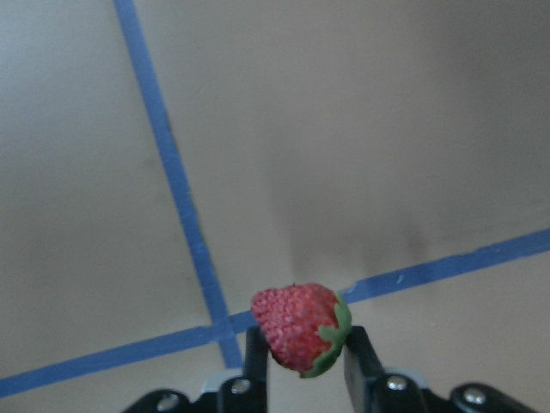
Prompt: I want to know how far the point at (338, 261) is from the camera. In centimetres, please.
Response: 19.9 cm

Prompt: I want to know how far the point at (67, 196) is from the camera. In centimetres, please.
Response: 22.2 cm

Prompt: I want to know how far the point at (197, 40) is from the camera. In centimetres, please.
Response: 20.7 cm

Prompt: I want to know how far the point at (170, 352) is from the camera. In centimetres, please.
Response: 21.4 cm

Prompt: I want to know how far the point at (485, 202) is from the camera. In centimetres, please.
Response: 18.8 cm

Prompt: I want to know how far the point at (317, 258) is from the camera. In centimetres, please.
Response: 20.1 cm

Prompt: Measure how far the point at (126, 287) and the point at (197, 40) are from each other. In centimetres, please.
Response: 13.7 cm

